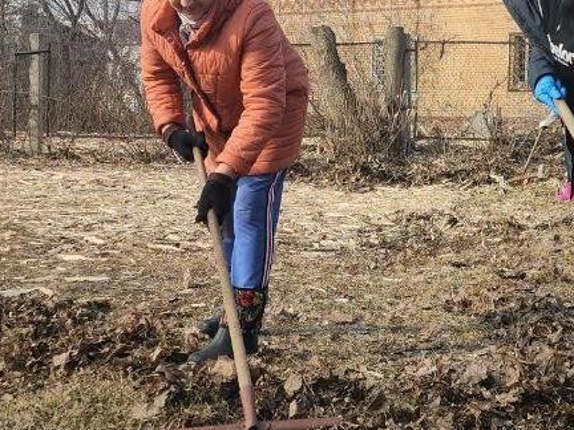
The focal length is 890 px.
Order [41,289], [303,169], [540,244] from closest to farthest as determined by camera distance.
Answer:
[41,289], [540,244], [303,169]

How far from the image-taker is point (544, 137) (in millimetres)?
11215

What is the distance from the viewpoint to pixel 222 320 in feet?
12.7

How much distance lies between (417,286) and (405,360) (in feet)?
5.05

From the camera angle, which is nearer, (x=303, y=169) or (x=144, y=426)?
(x=144, y=426)

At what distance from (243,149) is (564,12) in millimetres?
1243

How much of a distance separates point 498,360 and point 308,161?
26.6 feet

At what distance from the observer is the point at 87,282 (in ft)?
17.7

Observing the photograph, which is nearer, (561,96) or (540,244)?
(561,96)

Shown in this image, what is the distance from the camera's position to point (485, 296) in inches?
186

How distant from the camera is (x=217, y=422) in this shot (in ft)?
9.96

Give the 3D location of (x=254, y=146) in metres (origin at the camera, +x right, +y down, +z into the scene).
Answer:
(-0.12, -0.25, 3.28)

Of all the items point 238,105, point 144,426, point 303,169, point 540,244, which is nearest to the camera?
point 144,426

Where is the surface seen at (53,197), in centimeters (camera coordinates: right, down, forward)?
(-225, -19, 911)

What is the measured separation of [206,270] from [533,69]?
2957 mm

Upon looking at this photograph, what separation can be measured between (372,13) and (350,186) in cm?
1407

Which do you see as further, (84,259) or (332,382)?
(84,259)

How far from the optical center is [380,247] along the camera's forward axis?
22.1ft

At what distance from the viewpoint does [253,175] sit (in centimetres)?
352

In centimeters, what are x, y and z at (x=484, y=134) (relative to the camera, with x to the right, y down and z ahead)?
(264, -108, 1171)

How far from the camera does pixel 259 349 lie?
12.7 feet

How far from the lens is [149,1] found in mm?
3600

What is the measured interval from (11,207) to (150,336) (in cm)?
477
